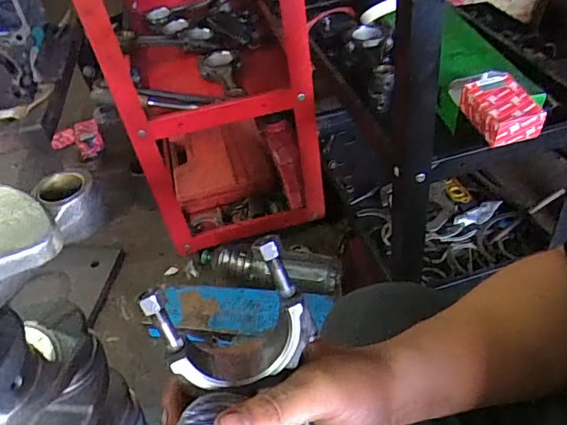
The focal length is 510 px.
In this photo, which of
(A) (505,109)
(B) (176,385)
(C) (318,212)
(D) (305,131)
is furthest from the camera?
(C) (318,212)

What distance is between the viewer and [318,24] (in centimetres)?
113.1

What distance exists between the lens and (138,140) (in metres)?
0.944

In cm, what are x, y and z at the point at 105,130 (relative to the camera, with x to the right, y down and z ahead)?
(-56.9, -26.4, 162.3)

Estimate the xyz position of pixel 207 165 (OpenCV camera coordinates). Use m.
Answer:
(-0.186, -0.114, 1.232)

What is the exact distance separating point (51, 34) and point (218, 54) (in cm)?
59.8

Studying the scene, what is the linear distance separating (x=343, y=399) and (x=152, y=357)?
84.4cm

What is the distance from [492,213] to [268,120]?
51.2 centimetres

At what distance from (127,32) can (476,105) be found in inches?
29.32

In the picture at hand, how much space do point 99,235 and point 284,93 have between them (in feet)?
1.975

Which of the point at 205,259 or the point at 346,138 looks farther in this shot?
the point at 346,138

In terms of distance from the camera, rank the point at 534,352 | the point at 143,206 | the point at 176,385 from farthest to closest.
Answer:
the point at 143,206 → the point at 534,352 → the point at 176,385

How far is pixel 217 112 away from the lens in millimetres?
923

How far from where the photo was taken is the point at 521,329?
369 millimetres

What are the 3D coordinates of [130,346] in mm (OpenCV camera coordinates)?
(-311, 272, 1029)

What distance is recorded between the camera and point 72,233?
0.339 m

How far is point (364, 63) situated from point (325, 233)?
1.217 ft

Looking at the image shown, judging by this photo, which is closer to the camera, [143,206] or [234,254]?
[234,254]

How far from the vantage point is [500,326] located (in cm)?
36.4

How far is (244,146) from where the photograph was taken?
1281 mm

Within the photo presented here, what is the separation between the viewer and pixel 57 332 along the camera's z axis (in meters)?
0.358

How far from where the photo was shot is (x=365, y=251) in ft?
3.524

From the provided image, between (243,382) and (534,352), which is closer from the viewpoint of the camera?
(243,382)
